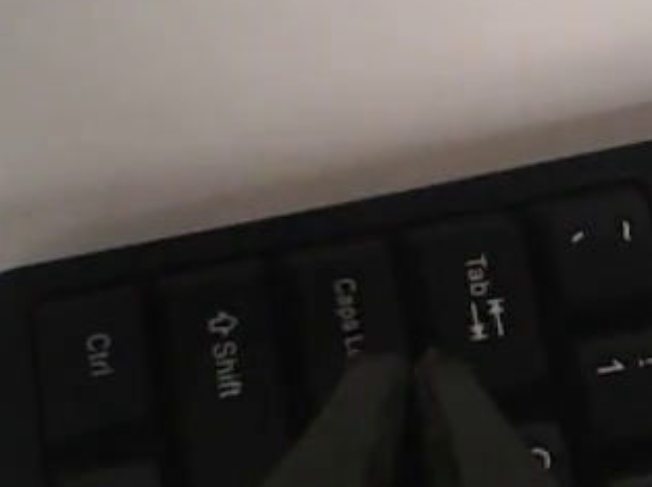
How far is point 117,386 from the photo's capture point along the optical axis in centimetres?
15.4

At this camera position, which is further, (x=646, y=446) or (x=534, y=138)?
(x=534, y=138)

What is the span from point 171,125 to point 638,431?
0.300 ft

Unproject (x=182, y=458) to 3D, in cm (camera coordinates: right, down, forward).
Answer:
(-2.0, 3.1, 15.1)

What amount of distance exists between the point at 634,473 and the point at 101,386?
0.08 m

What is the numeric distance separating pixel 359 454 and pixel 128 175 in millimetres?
99

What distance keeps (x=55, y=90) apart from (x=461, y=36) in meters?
0.07

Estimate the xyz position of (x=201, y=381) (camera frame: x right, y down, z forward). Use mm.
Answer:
(-18, 20, 152)

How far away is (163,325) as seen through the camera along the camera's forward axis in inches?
6.12

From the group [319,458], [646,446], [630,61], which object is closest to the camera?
[319,458]

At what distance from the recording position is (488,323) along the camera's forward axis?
0.15 m

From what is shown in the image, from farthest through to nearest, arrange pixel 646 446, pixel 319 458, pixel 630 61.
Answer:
pixel 630 61 → pixel 646 446 → pixel 319 458

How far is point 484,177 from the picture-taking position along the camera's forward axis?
0.506 ft

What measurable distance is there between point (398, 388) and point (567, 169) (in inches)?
2.41

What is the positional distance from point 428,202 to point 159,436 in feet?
0.17

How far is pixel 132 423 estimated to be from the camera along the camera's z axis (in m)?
0.15

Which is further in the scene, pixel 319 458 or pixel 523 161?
pixel 523 161

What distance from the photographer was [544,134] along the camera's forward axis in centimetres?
17.1

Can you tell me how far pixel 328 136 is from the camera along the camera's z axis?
175mm

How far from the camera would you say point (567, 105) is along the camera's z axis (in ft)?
0.56

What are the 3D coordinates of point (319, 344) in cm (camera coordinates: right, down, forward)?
(-0.1, 1.5, 15.0)

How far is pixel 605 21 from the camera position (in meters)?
0.17

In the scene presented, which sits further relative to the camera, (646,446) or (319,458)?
(646,446)
